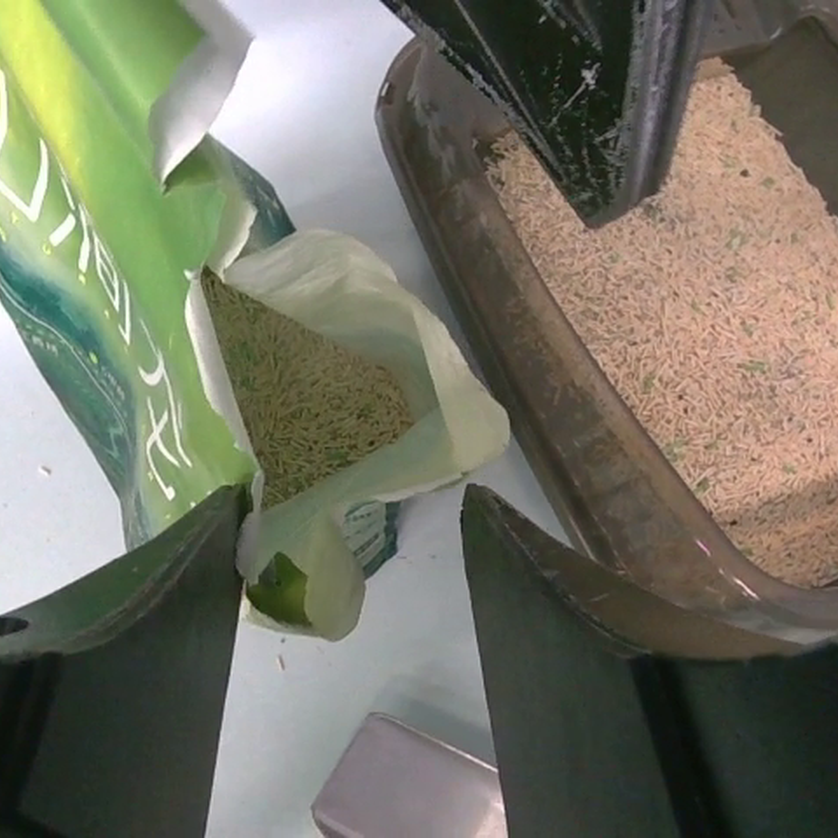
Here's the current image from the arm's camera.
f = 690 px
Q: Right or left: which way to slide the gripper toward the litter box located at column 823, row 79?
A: right
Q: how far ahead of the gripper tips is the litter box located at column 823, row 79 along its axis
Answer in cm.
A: 29 cm
